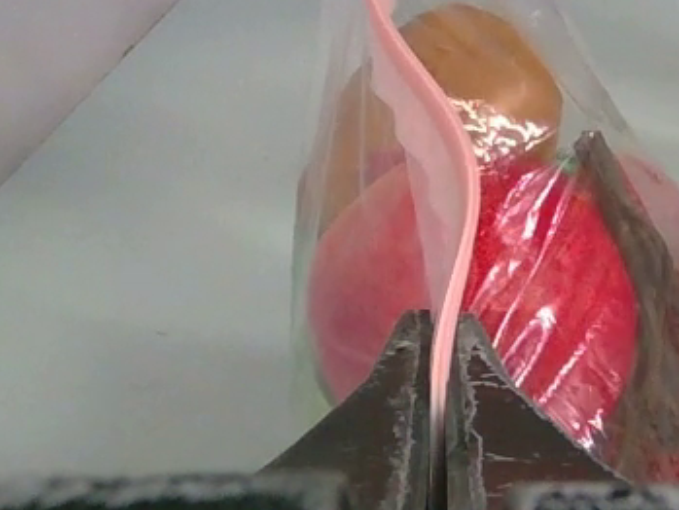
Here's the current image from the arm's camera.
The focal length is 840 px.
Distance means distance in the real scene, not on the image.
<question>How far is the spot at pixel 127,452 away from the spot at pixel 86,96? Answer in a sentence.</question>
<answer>The segment joining the spot at pixel 127,452 and the spot at pixel 86,96 has a length of 0.382 metres.</answer>
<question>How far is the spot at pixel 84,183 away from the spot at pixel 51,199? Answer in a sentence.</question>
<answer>The segment joining the spot at pixel 84,183 and the spot at pixel 51,199 has a length of 0.028 metres.</answer>
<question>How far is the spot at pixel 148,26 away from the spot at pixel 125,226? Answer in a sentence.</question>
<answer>The segment joining the spot at pixel 148,26 and the spot at pixel 125,226 has a length of 0.267 metres.</answer>
